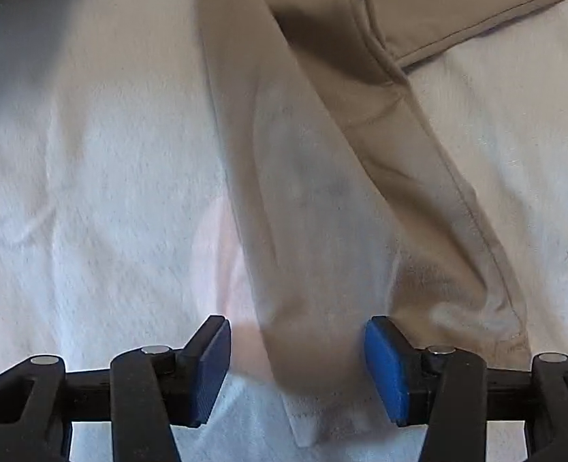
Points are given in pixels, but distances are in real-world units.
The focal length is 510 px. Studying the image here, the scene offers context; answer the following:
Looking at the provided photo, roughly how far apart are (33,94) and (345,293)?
0.458 feet

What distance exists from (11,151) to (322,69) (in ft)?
0.400

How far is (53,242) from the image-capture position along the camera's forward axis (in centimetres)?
17.0

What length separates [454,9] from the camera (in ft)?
0.557

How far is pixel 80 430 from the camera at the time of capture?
0.159 meters

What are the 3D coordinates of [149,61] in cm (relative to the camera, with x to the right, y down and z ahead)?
(-5.0, -6.2, 17.7)

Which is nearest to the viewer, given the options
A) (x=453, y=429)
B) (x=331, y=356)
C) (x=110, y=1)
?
(x=453, y=429)

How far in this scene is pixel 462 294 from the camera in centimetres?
16.1

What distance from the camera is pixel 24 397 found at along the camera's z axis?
86mm

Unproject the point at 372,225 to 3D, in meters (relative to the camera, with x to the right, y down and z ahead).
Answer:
(0.028, -0.002, 0.159)

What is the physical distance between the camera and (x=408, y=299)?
16.1cm

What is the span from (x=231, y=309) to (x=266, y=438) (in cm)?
4.5

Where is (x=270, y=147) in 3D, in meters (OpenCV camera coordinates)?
(-0.005, -0.027, 0.163)

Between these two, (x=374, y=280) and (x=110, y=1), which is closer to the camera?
(x=374, y=280)

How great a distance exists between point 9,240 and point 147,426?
0.128m

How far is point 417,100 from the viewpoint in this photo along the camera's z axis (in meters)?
0.171

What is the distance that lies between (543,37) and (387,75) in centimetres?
7.1

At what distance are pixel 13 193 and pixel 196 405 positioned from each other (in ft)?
0.402

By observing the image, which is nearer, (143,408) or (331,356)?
(143,408)

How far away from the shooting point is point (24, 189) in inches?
6.78

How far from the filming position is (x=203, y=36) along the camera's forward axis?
0.546 feet

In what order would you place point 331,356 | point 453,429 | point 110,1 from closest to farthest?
point 453,429 < point 331,356 < point 110,1

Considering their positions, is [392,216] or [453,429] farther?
[392,216]
